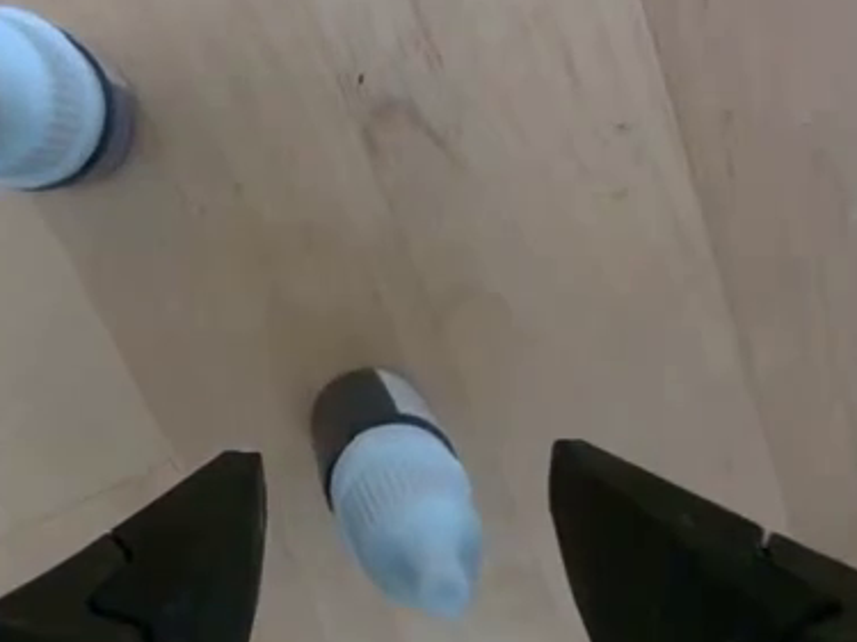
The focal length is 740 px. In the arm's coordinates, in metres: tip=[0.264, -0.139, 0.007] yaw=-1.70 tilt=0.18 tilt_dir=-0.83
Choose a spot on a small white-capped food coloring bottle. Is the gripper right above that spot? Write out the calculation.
Small white-capped food coloring bottle: at (394, 483)
Spot straight below the gripper: (413, 467)
Offset right in the image ≈ -0.007 m
Offset up in the image ≈ 0.008 m (measured in the arm's xy plane; from this camera angle, the point appears below the landing spot)
Image right, in the arm's axes = (cos(yaw), sin(yaw)) = (cos(-1.70), sin(-1.70)) = (-0.129, -0.992)
Image up, in the arm's axes = (-sin(yaw), cos(yaw)) = (0.992, -0.129)
Move = offset right × image right + offset up × image up = -0.007 × (-0.129, -0.992) + 0.008 × (0.992, -0.129) = (0.009, 0.006) m
Target = tip + move = (0.264, -0.139) + (0.009, 0.006) = (0.273, -0.133) m
Distance to move = √(0.009² + 0.006²) = 0.011 m
Lined up (within 0.02 m)? 0.011 < 0.02, so yes
